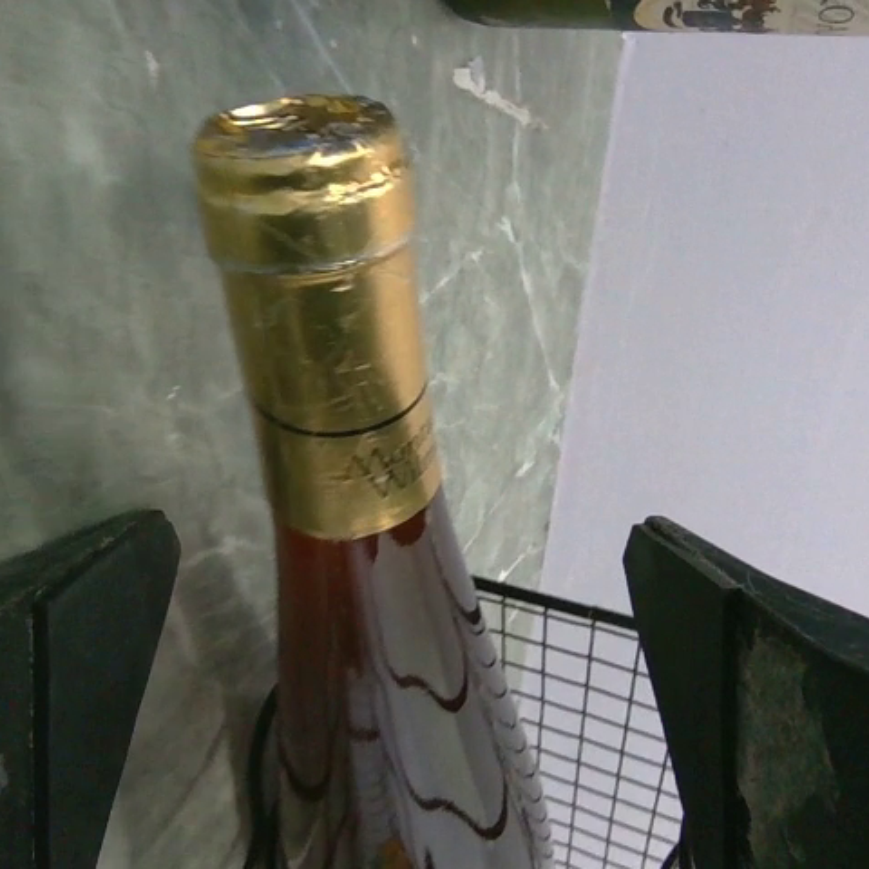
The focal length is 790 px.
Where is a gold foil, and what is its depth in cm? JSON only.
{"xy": [305, 198], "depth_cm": 9.7}
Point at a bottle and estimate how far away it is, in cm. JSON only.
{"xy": [411, 783], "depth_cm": 15.2}
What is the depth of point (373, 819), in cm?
15.4
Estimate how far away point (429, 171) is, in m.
0.233
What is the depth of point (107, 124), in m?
0.123
